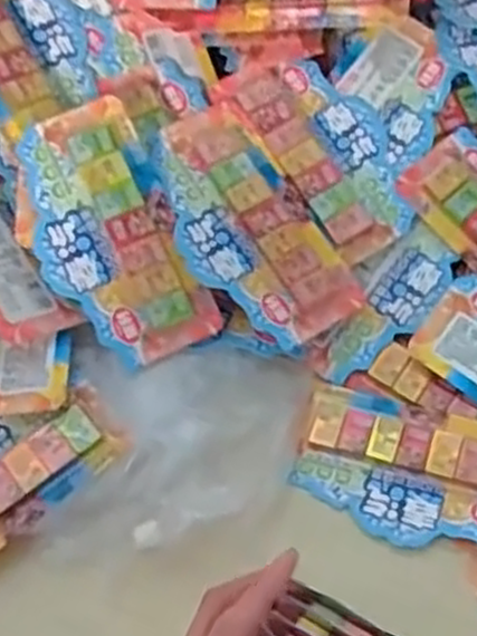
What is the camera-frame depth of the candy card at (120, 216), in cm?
48.0
